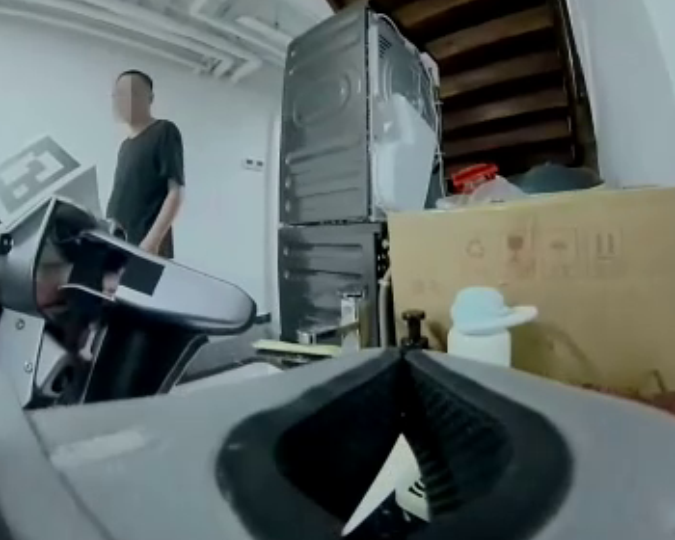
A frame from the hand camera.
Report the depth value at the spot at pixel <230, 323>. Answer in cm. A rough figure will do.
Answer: Roughly 16 cm from the viewpoint.
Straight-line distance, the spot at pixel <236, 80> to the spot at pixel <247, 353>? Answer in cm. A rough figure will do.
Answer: Approximately 274 cm.
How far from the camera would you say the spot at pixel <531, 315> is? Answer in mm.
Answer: Maybe 310 mm.
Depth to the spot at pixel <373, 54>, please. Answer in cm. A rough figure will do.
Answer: It's 88 cm away.
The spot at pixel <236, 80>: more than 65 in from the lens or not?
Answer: yes
